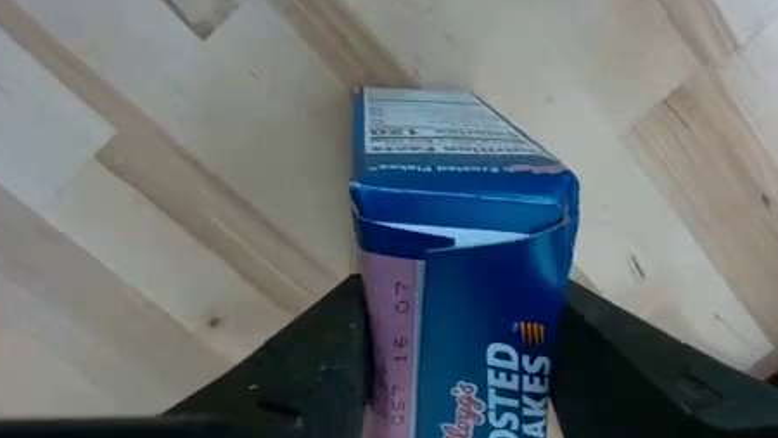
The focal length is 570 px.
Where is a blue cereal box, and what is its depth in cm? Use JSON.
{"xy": [465, 196], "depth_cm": 8.5}
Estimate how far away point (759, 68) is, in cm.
21.1
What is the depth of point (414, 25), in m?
0.195
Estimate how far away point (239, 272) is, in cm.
21.6
